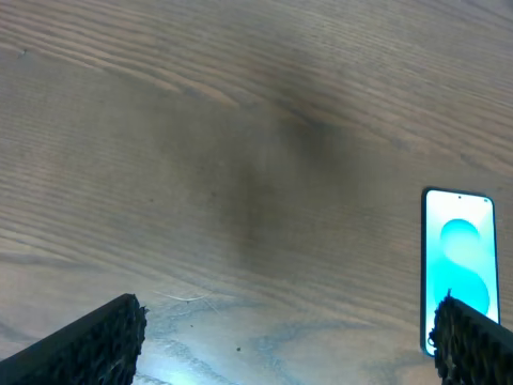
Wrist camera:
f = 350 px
How much does the wrist need to advance for the fingertips to be even with the phone?
=> About 7.9 inches, forward only.
how far sideways is the phone from the tool tip
=> 6.4 inches to the right, roughly.
